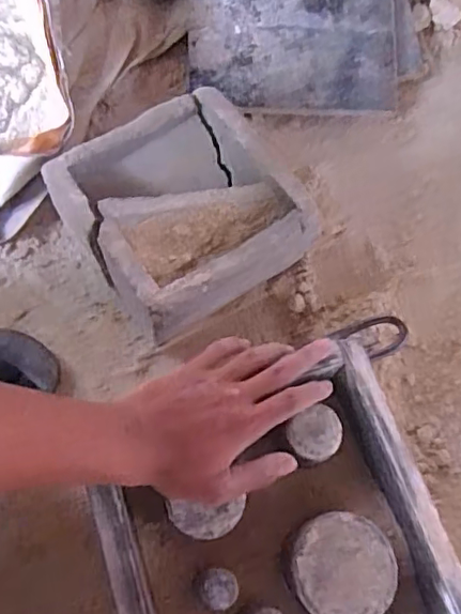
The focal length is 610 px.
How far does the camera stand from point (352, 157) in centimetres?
70.2

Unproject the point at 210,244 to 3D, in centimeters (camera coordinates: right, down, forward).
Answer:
(-1.9, -6.1, 57.0)

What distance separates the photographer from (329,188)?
68.2 cm

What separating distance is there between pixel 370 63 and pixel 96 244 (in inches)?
15.67

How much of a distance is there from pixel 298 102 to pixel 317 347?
1.126 feet

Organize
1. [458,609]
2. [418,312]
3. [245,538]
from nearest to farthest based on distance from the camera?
[458,609], [245,538], [418,312]

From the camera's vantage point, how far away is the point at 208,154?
2.078ft

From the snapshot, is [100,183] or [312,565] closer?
[312,565]

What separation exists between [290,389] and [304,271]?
20.4 centimetres

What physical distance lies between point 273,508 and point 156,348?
188mm

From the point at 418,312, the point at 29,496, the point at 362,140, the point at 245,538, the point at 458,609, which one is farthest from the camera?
the point at 362,140

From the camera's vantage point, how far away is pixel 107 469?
40.7 cm

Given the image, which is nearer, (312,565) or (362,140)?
(312,565)

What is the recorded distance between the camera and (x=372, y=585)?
44.8 centimetres

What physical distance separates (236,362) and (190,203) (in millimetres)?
176

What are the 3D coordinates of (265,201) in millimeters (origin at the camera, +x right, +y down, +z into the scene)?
(34, -103, 582)

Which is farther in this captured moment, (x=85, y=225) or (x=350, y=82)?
(x=350, y=82)

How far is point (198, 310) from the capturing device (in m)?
0.58

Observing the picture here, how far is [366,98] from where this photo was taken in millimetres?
706

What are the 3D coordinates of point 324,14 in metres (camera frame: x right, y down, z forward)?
(0.114, -0.353, 0.705)

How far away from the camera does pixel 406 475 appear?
477 millimetres

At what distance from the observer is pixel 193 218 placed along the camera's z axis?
57.0 centimetres

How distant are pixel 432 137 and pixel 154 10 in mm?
383
